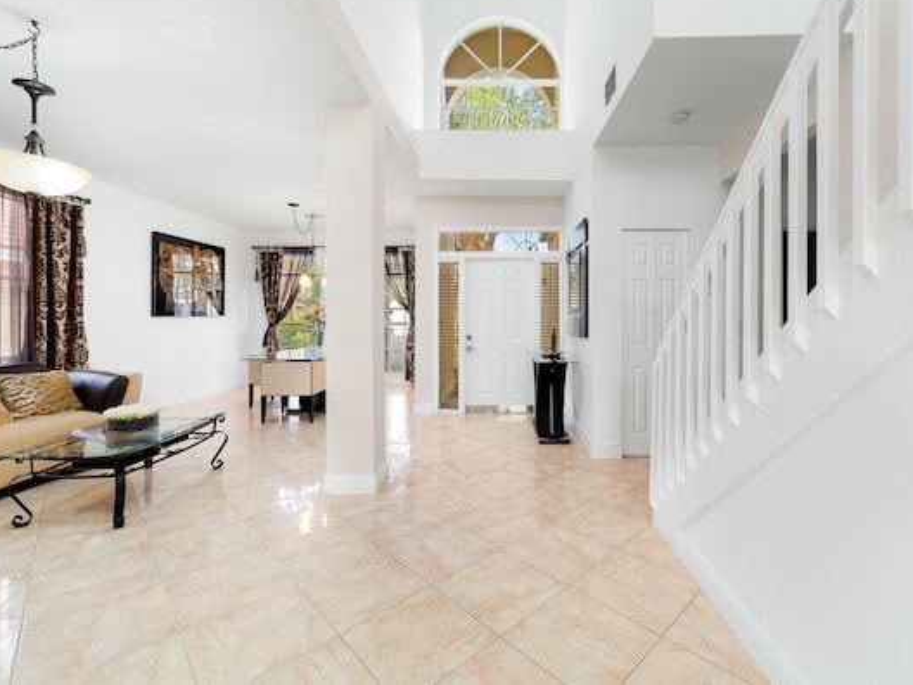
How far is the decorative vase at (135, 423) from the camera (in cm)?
303.1
